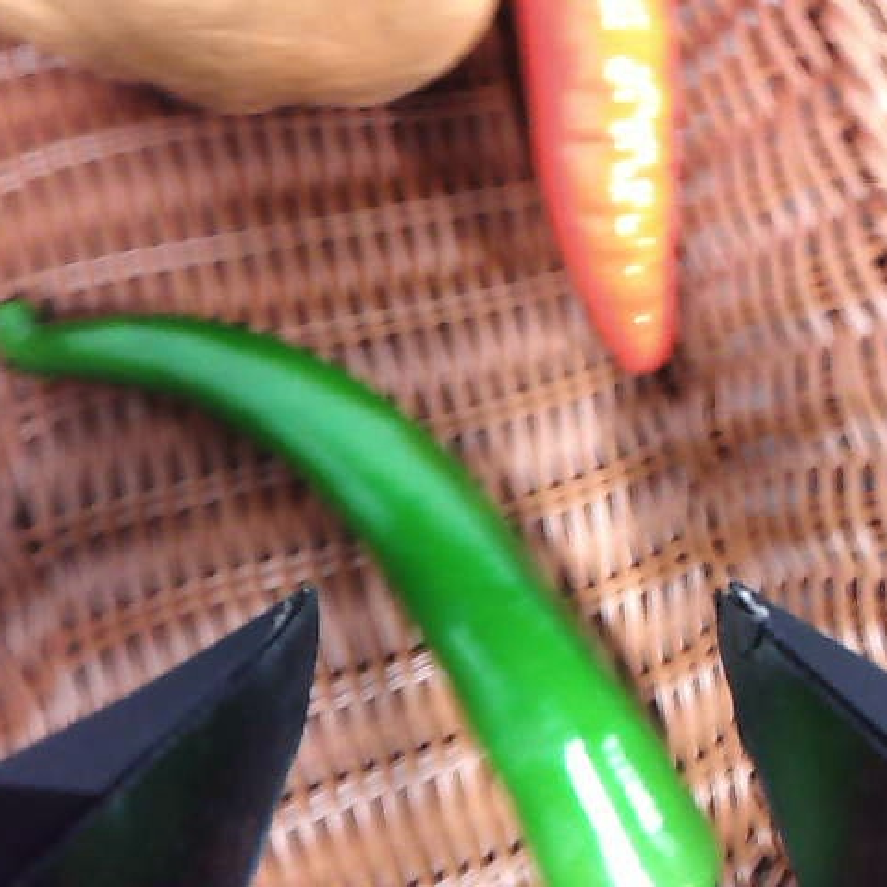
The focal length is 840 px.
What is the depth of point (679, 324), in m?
0.18
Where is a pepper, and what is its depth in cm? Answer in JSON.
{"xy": [455, 557], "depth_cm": 14.4}
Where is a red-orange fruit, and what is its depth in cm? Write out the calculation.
Location: (610, 167)
Edge pixels: (541, 188), (679, 181)
Span in pixels = sqrt((679 - 541)^2 + (188 - 181)^2) = 138 px
Physical span ≈ 2.7 cm
Depth = focal length * physical span / span in pixels = 840 * 2.7 / 138 = 16.4 cm
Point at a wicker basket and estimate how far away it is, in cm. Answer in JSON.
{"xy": [788, 424], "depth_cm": 16.6}
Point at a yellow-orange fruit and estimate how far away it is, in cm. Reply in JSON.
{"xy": [250, 47], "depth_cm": 13.9}
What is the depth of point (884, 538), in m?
0.15
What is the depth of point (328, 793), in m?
0.10
